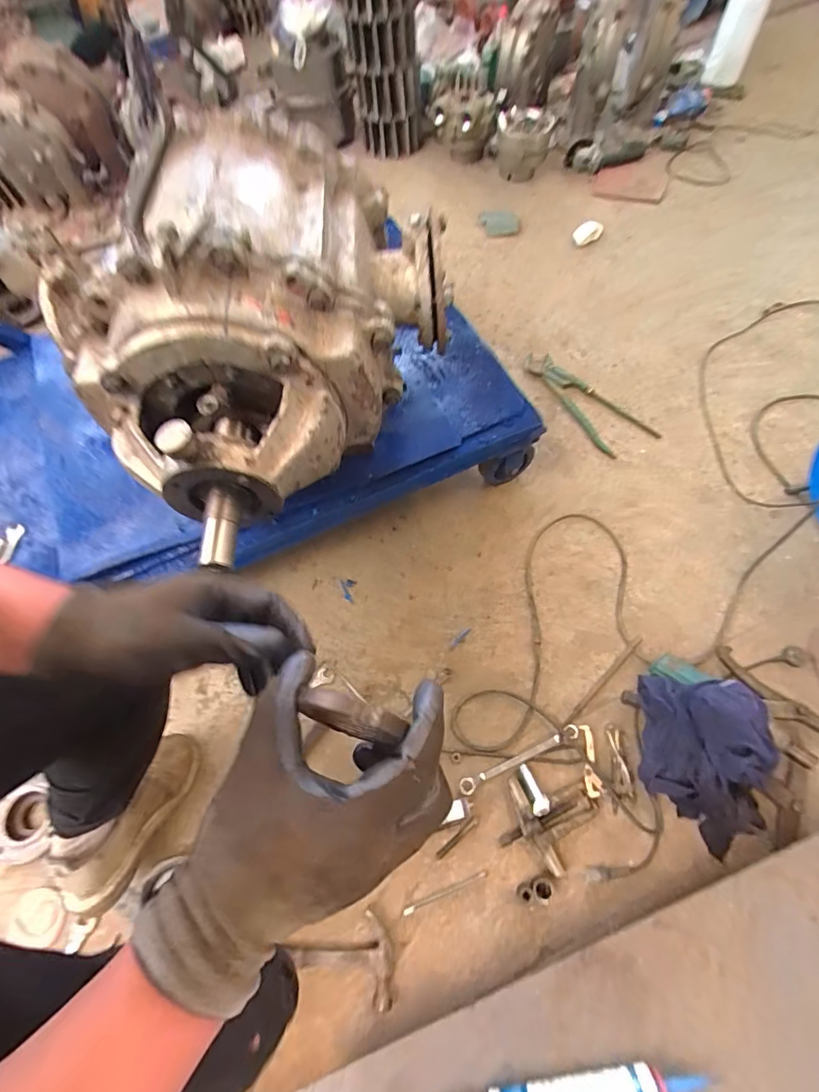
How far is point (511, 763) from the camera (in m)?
0.905
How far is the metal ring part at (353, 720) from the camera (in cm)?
27.4
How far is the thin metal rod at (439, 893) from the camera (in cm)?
83.1
